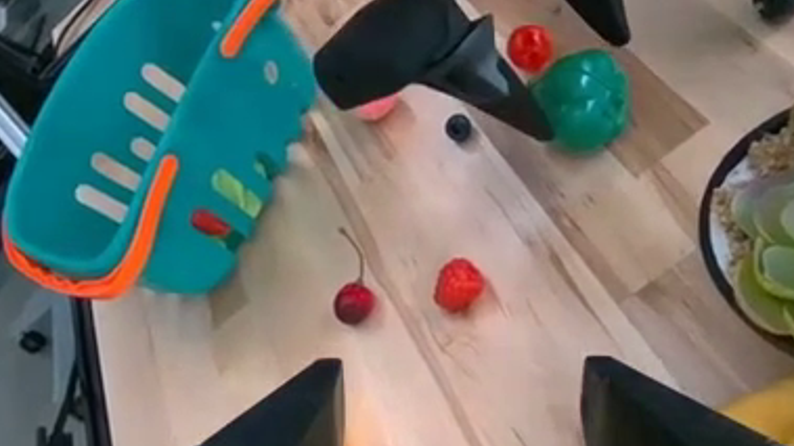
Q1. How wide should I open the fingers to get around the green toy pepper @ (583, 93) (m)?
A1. 0.040

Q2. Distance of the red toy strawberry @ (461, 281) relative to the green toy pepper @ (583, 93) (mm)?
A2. 108

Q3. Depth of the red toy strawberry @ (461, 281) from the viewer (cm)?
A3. 34.4

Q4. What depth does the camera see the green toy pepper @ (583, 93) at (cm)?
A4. 32.4

